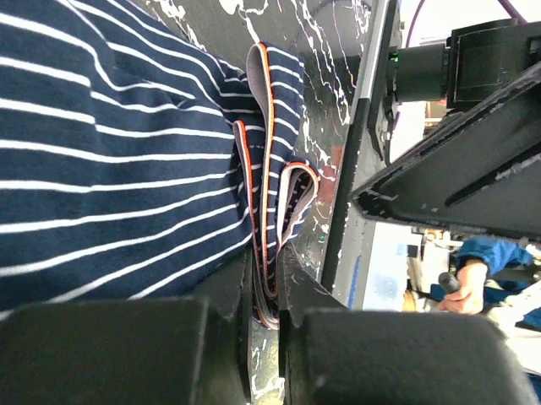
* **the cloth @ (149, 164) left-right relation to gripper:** Left.
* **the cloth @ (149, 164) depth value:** 8.3cm.
